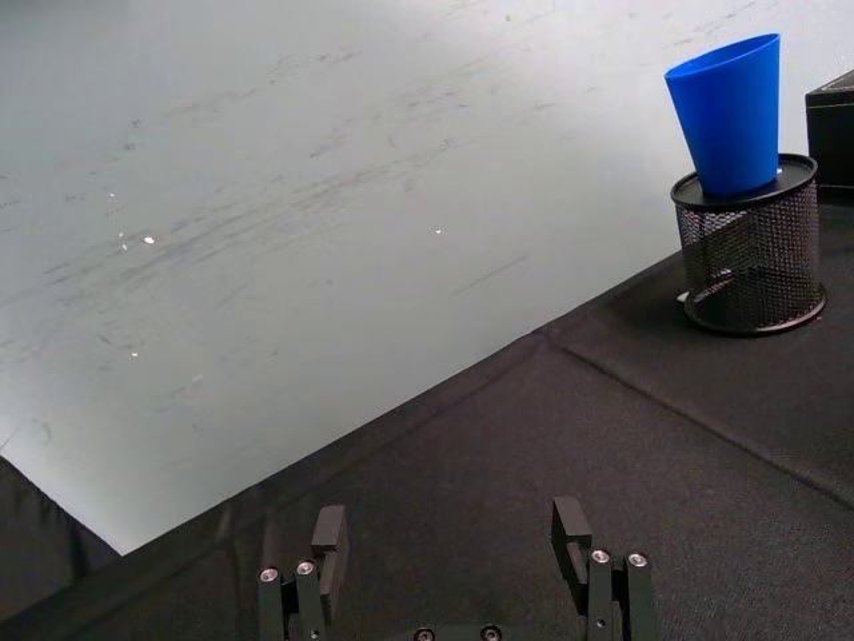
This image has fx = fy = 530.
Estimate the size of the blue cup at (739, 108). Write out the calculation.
Real span ≈ 9.5 cm
Edge pixels: (719, 48), (765, 183)
Apparent span = √((765 − 719)² + (183 − 48)²) = 143 px
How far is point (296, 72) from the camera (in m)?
0.590
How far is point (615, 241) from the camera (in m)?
0.790
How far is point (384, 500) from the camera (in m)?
0.350
